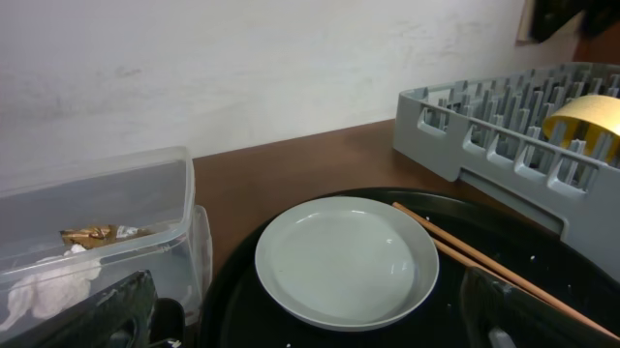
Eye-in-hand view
From the viewpoint of this photo, the spot at pixel (306, 203) is 404 millimeters away.
Looking at the spot at pixel (469, 47) and the spot at pixel (505, 154), what sits nearer the lens is the spot at pixel (505, 154).
The spot at pixel (323, 120) and the spot at pixel (85, 208) are 450 millimeters apart.
Of the spot at pixel (108, 231) and the spot at pixel (324, 100), the one with the larger depth is the spot at pixel (324, 100).
Looking through the camera, the spot at pixel (323, 120) is about 675 millimeters away.
The estimated depth of the spot at pixel (85, 208) from the camera is 374 millimeters.
Taking depth into account, the spot at pixel (324, 100) and the spot at pixel (306, 203) are 319 millimeters apart.
